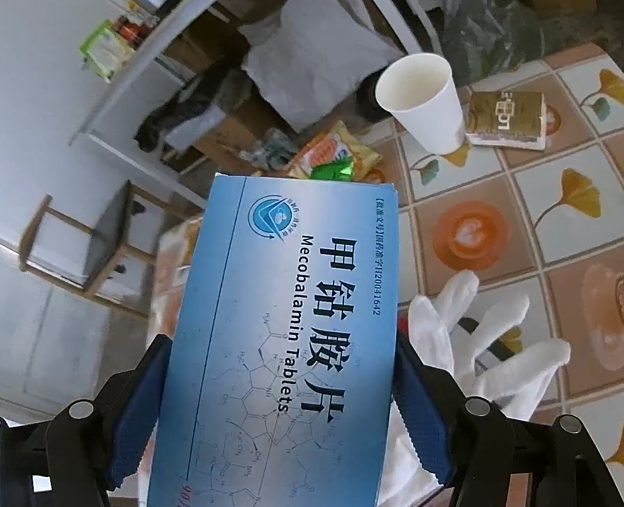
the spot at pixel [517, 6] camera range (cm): 69.9
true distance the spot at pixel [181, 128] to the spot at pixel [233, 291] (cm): 124.6
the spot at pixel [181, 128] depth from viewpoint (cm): 116.8
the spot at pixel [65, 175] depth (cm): 137.3
